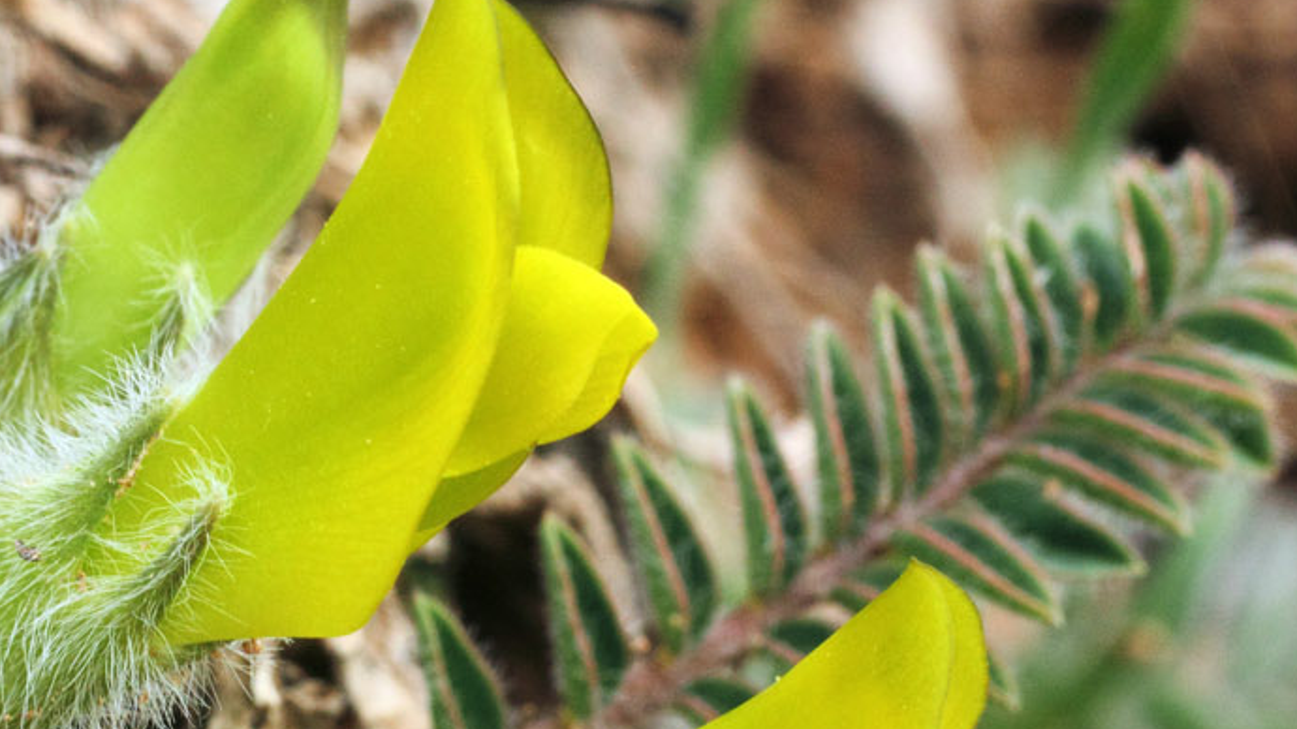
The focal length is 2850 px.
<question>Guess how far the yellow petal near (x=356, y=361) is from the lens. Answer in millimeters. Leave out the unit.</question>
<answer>50</answer>
